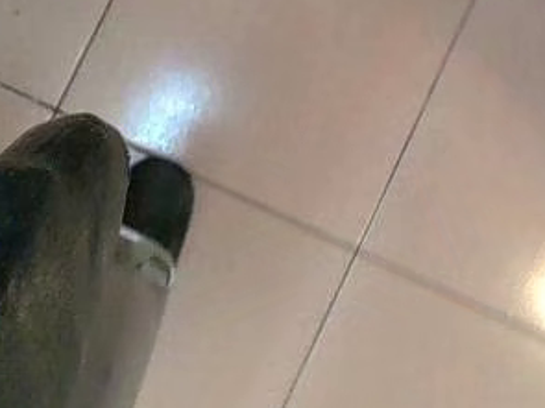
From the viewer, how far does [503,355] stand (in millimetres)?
711

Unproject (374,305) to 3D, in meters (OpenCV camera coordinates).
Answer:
(0.095, 0.092, 0.696)

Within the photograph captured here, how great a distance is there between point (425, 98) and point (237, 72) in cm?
17.9

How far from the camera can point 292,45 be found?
661mm

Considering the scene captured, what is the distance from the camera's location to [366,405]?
2.314 ft

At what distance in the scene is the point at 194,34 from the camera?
64.9cm

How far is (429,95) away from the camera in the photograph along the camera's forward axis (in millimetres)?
680

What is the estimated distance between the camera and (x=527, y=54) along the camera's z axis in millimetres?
686

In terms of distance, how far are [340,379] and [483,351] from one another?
13.8cm

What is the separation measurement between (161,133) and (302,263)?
0.174 m

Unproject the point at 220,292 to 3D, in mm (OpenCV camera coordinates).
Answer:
(-47, 77, 677)

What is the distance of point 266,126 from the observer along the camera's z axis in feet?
2.184

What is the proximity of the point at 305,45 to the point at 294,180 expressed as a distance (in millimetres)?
125

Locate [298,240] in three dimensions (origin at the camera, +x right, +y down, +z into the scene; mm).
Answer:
(24, 32, 682)

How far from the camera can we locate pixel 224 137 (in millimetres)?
662

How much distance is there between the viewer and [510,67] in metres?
0.685

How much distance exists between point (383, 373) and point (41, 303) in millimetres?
662

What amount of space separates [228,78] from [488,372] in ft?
1.221
